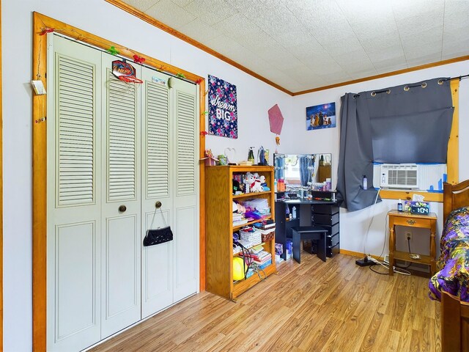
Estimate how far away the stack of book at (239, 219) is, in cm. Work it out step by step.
Edge pixels: (232, 220), (247, 220)
Physical size: about 15.2 cm
Size in the image = 247 - 232 = 15 px
Focal length: about 250 px
Distance from the camera = focal length * physical size / size in the image = 250 * 15.2 / 15 = 253.3 cm
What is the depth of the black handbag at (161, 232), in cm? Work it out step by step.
Edge pixels: (156, 206), (156, 245)
Physical size: about 31.9 cm
Size in the image = 245 - 206 = 39 px
Distance from the camera = focal length * physical size / size in the image = 250 * 31.9 / 39 = 204.5 cm
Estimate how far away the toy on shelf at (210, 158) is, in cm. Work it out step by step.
Edge pixels: (199, 160), (218, 160)
Physical size: about 18.4 cm
Size in the image = 218 - 199 = 19 px
Distance from the camera = focal length * physical size / size in the image = 250 * 18.4 / 19 = 242.1 cm
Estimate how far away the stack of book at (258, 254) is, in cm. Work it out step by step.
Edge pixels: (256, 245), (264, 267)
Physical size: about 25.5 cm
Size in the image = sqrt((264 - 256)^2 + (267 - 245)^2) = 23 px
Distance from the camera = focal length * physical size / size in the image = 250 * 25.5 / 23 = 277.2 cm
